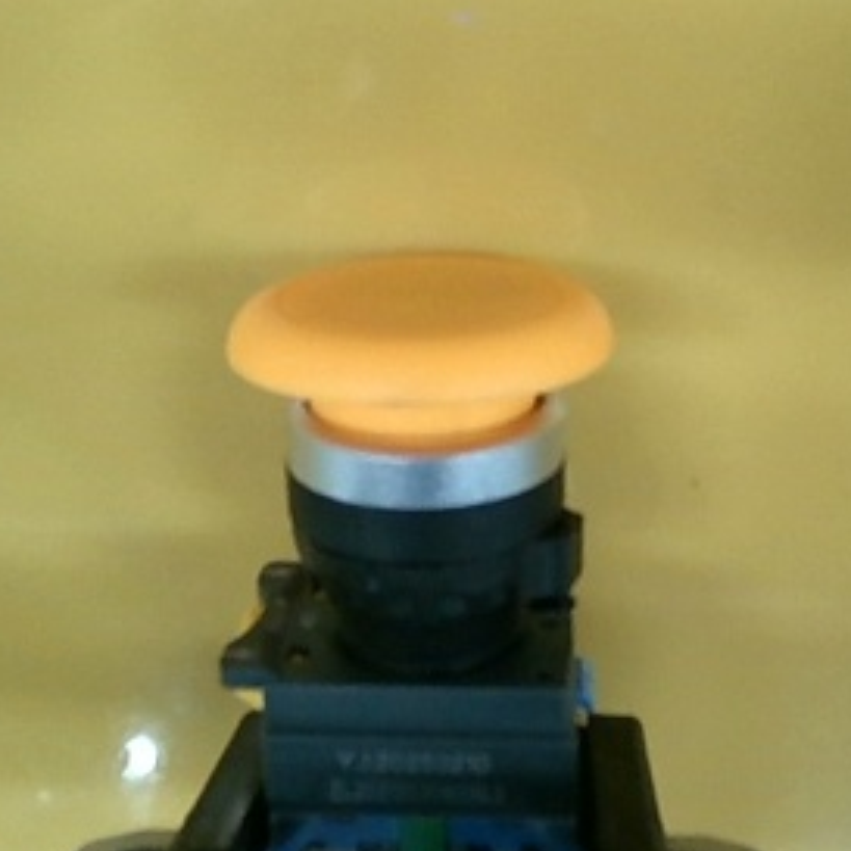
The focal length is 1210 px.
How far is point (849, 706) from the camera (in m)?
0.17
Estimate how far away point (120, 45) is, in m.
0.13
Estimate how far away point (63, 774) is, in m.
0.17
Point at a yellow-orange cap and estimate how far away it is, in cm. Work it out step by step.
Pixel: (406, 347)
Edge pixels: (229, 352), (609, 352)
Apparent span = 609 − 229 = 380 px
Real span ≈ 3.8 cm
Depth = focal length × real span ÷ apparent span = 1210 × 3.8 ÷ 380 = 12.1 cm
